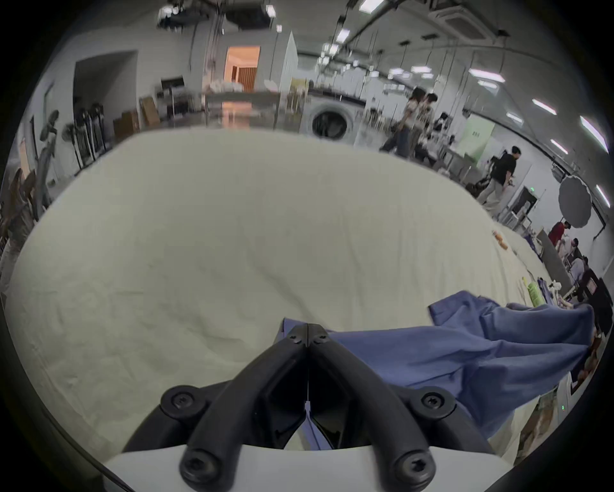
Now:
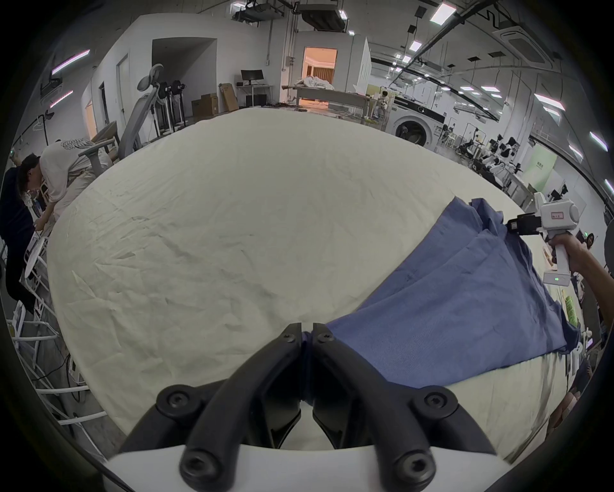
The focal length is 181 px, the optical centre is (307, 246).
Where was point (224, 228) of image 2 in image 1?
out of view
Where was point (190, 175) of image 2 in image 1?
out of view
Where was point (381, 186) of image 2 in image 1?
[196, 259]
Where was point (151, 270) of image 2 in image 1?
out of view
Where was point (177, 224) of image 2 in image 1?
out of view
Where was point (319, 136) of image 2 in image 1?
[170, 170]
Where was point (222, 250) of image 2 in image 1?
out of view
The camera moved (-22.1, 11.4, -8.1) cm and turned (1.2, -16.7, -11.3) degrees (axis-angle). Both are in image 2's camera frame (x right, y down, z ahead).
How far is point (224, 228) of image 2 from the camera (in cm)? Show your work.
Same point in image 1: out of view, so can't triangulate
Depth by eye: about 20.4 cm
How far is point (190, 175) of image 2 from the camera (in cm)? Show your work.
Same point in image 1: out of view, so can't triangulate
Depth by eye: about 28.3 cm
